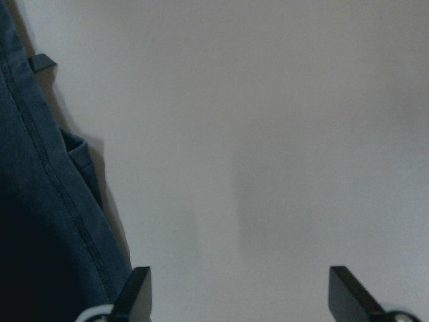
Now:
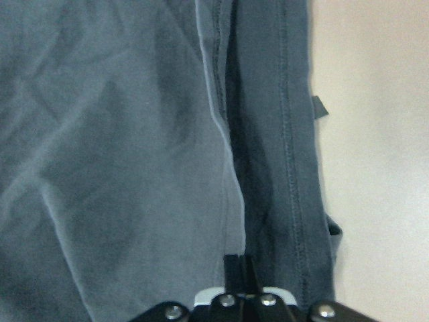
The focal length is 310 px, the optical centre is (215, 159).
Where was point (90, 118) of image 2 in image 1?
out of view
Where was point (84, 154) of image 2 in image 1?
out of view
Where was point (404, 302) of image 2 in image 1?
out of view
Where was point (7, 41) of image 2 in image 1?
out of view
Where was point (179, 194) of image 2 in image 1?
out of view
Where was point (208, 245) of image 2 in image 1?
out of view
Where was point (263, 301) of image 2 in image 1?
on the gripper
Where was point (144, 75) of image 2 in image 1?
out of view
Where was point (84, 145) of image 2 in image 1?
out of view
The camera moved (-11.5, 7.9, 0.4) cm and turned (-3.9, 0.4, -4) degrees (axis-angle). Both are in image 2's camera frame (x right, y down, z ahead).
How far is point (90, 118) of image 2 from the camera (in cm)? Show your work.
In image 1: out of view, so can't triangulate
Estimated depth ≈ 21.1 cm
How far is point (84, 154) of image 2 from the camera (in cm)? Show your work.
In image 1: out of view, so can't triangulate
Estimated depth ≈ 20.7 cm
